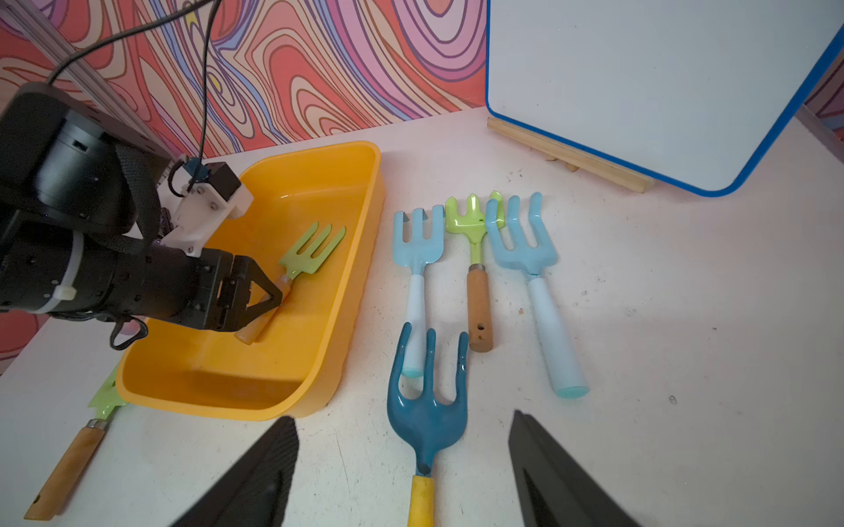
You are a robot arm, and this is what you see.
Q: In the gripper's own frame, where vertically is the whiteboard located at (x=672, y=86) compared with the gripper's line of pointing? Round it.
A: 0.10 m up
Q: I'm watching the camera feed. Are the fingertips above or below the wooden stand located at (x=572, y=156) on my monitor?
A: below
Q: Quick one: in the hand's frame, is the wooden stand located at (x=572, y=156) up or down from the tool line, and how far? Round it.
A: 0.04 m up
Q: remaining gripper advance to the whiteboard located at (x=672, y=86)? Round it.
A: ~0.23 m
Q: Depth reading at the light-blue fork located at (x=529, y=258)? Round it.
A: ~0.32 m
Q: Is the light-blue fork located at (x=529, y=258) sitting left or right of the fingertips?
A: right
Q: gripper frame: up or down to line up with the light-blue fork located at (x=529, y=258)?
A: down
